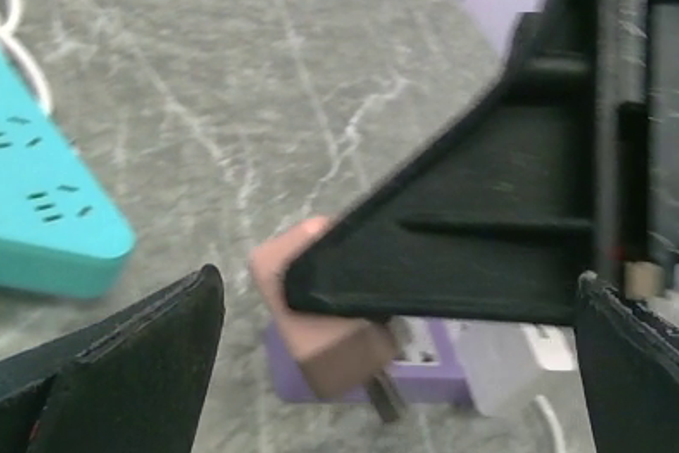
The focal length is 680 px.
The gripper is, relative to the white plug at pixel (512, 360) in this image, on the left.
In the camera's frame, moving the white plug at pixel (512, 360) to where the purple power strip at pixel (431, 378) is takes 4.6 cm left, 1.3 cm down and 1.2 cm forward.
